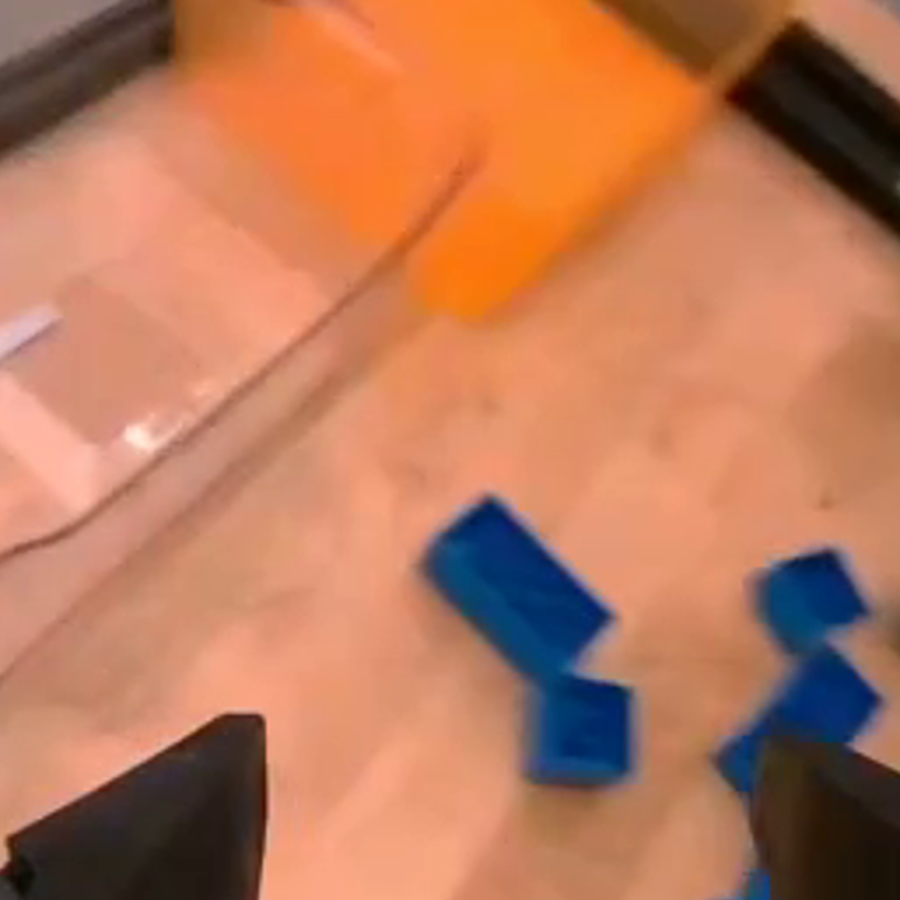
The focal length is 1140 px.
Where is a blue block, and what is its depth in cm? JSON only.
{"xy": [513, 586], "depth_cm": 39.3}
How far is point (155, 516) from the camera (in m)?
0.383
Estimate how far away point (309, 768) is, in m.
0.360
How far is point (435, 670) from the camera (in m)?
0.392
